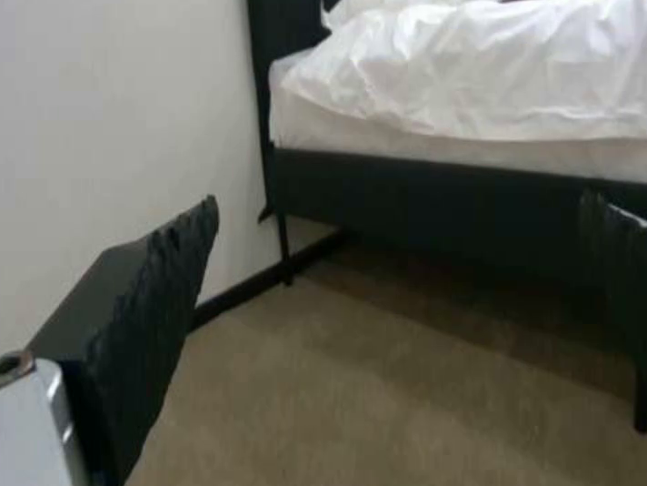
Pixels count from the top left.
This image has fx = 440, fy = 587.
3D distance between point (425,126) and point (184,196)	66.4 centimetres
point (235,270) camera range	134.0 centimetres
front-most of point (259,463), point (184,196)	point (259,463)
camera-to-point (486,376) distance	90.3 centimetres
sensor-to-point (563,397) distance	81.6 centimetres
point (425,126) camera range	88.3 centimetres
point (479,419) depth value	81.4 centimetres
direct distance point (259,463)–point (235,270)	58.8 centimetres
